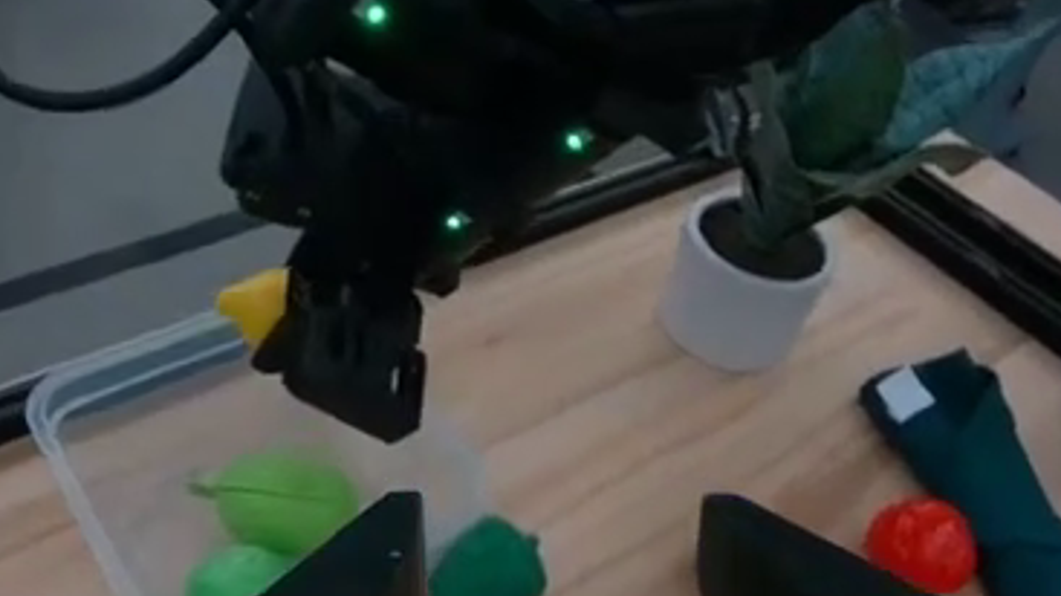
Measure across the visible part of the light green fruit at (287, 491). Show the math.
Actual span ≈ 5.7 cm
Opposite edges: (229, 536), (326, 463)
Span in pixels = √((326 - 229)² + (536 - 463)²) = 121 px
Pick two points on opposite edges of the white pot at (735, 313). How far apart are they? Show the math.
Actual span ≈ 8.8 cm
Opposite edges: (678, 253), (805, 316)
Span in pixels = √((805 - 678)² + (316 - 253)²) = 142 px
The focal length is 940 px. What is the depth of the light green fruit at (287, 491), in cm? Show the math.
Depth = focal length · actual span / span in pixels = 940 · 5.7 / 121 = 44.3 cm
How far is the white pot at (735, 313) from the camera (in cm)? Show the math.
Depth = focal length · actual span / span in pixels = 940 · 8.8 / 142 = 58.3 cm
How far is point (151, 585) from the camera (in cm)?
45.0
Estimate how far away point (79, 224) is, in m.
1.885
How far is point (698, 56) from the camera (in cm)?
30.1
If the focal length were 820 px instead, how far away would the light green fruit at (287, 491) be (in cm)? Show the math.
Depth = focal length · actual span / span in pixels = 820 · 5.7 / 121 = 38.6 cm
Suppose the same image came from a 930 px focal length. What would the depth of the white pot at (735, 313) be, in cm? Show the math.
Depth = focal length · actual span / span in pixels = 930 · 8.8 / 142 = 57.6 cm
